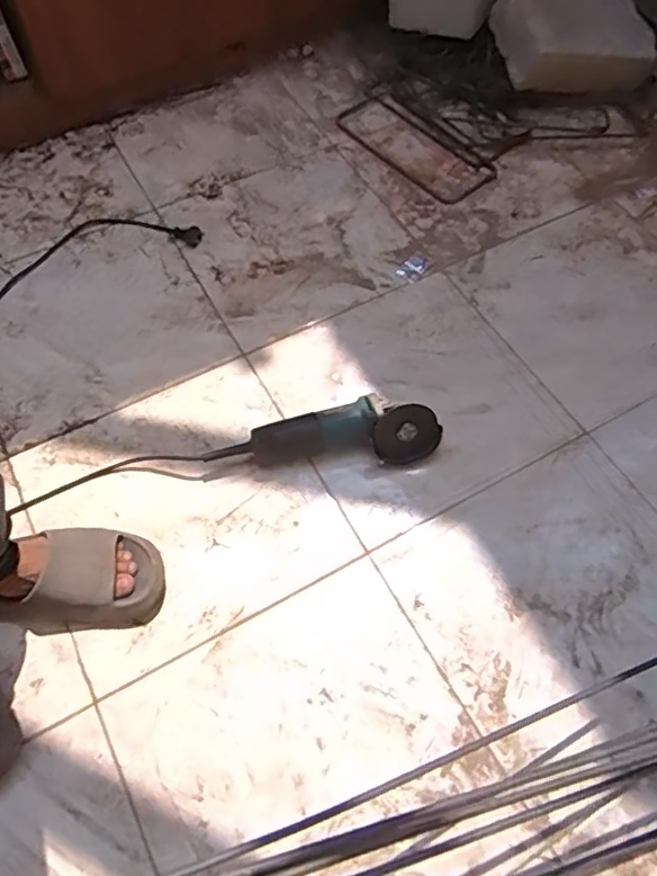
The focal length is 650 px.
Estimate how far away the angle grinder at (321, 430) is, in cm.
95.6
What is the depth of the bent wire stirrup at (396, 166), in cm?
133.9
